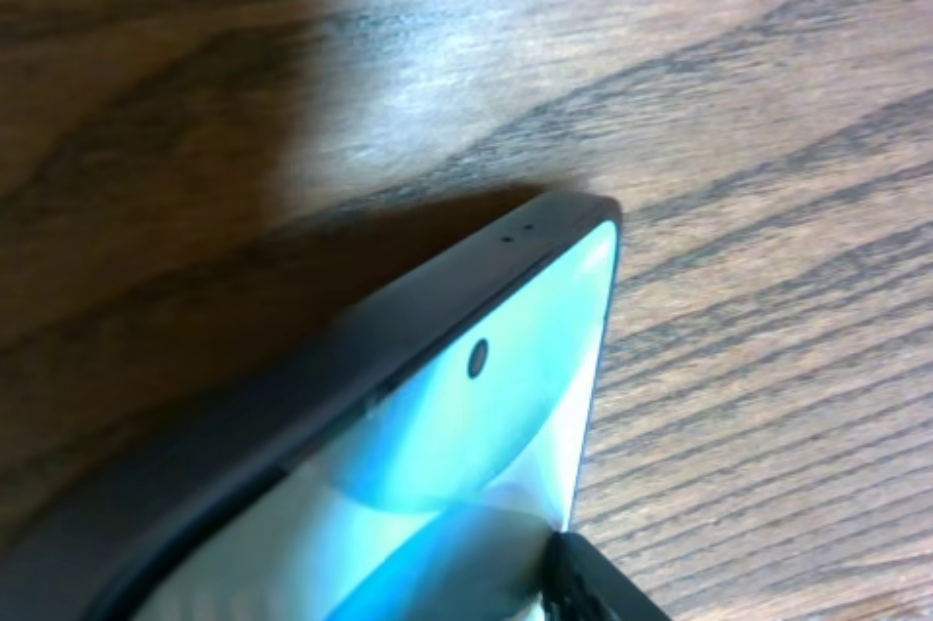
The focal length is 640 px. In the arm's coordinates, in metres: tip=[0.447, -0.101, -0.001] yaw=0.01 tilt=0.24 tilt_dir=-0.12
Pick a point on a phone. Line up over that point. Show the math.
Phone: at (373, 596)
Going straight down, the gripper lands at: (379, 569)
Gap right in the picture ~ -0.005 m
Gap up in the picture ~ 0.017 m, ignoring height (the point only appears below the landing spot because of the viewpoint)
Picture right, in the arm's axes = (cos(yaw), sin(yaw)) = (cos(0.01), sin(0.01)) = (1.000, 0.010)
Picture up, in the arm's axes = (-sin(yaw), cos(yaw)) = (-0.010, 1.000)
Move = gap right * picture right + gap up * picture up = -0.005 * (1.000, 0.010) + 0.017 * (-0.010, 1.000) = (-0.005, 0.017) m
Goal = tip + move = (0.447, -0.101) + (-0.005, 0.017) = (0.442, -0.084) m
Length of the move = sqrt((-0.005)**2 + 0.017**2) = 0.018 m
Lined up before moving (within 0.02 m)? 0.018 < 0.02, so yes
